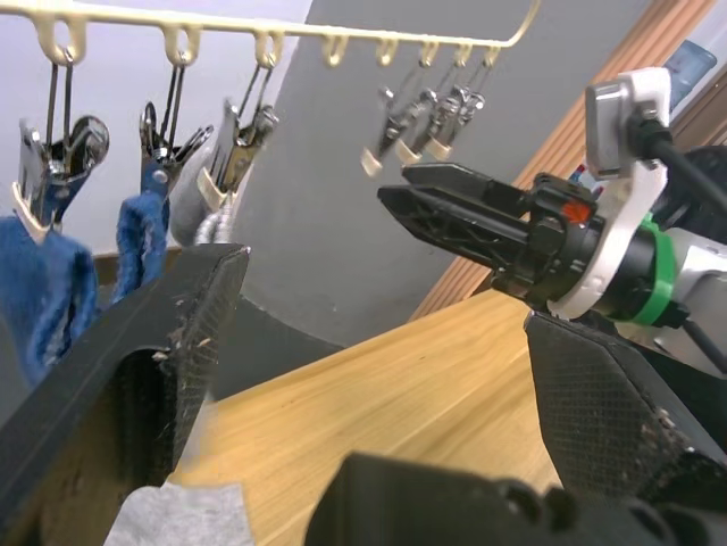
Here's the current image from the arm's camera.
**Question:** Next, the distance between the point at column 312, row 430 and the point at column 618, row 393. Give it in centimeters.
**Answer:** 31.9 centimeters

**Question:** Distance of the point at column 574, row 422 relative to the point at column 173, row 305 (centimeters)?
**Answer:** 7.2 centimeters

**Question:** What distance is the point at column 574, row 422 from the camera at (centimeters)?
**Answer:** 8.1 centimeters

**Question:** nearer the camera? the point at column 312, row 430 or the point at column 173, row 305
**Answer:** The point at column 173, row 305

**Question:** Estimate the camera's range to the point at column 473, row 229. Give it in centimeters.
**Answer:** 20.5 centimeters

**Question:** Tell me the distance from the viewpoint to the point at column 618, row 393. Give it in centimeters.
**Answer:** 7.1 centimeters

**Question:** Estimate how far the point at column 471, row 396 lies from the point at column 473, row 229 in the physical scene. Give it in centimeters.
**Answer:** 27.3 centimeters

